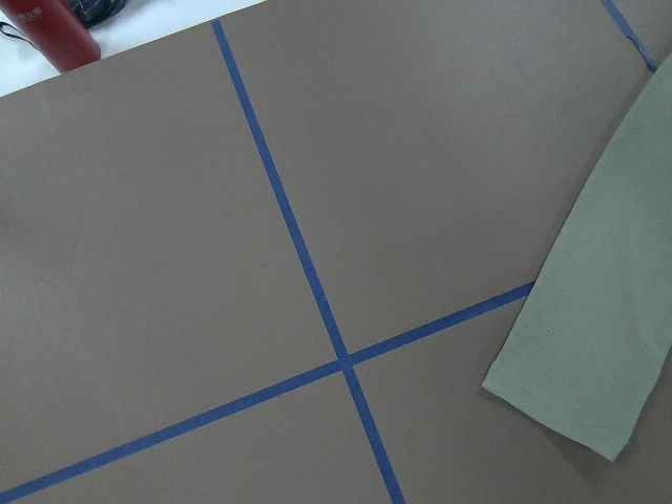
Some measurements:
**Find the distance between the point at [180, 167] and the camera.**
493 mm

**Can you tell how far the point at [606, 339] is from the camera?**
426 mm

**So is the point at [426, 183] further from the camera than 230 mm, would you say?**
yes

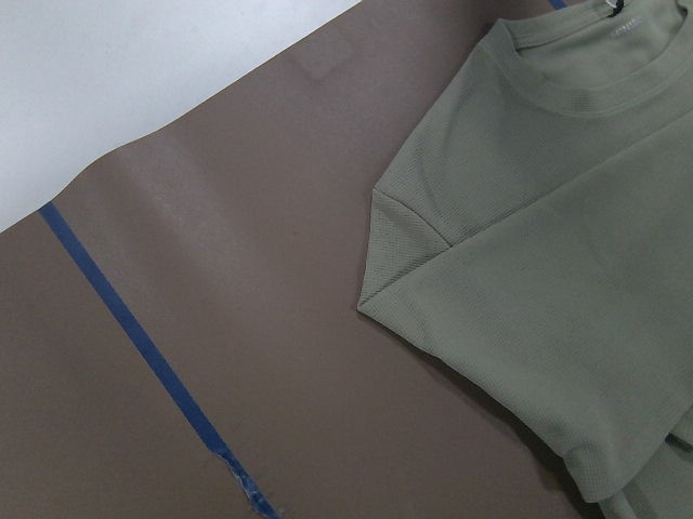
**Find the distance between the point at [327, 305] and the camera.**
336 mm

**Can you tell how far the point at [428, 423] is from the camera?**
325 mm

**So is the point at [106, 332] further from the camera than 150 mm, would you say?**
yes

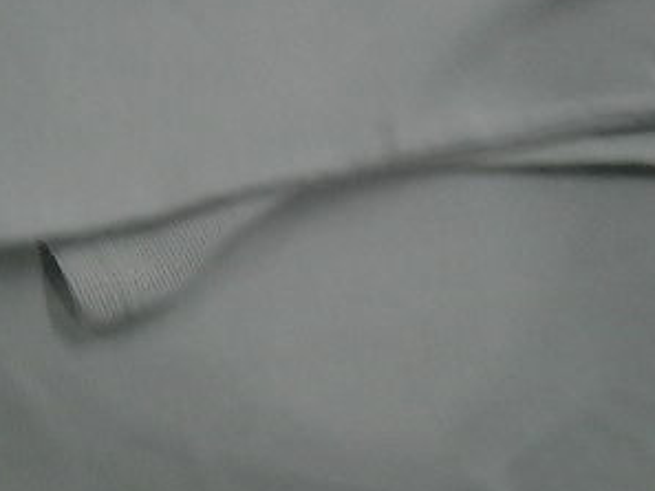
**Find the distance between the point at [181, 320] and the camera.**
360 mm

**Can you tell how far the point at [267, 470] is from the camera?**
362 mm

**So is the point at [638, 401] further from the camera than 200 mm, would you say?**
yes

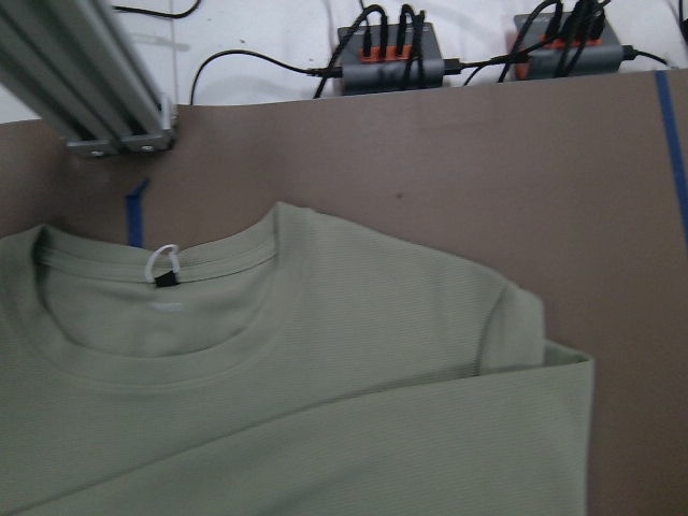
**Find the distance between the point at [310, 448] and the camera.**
323 mm

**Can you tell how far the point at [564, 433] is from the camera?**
330 mm

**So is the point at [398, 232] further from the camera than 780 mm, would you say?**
no

